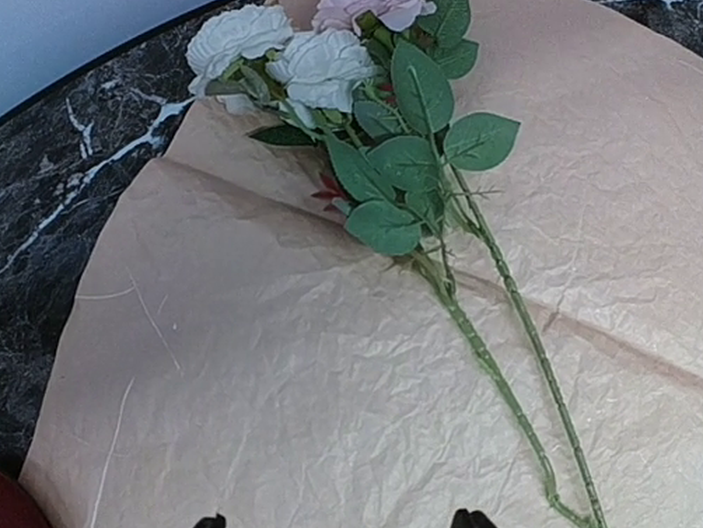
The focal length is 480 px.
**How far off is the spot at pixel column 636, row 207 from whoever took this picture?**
28.3 centimetres

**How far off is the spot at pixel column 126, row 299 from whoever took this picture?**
26.6 centimetres

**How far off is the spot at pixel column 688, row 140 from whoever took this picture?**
30.2 centimetres

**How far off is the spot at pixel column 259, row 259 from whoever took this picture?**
26.4 centimetres

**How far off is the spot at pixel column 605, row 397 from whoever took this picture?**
24.5 centimetres

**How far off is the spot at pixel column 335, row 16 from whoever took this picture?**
26.4 centimetres

